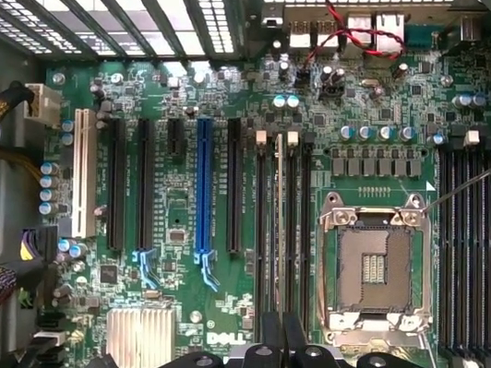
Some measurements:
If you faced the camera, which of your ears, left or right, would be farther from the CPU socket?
right
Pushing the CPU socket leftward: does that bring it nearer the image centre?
yes
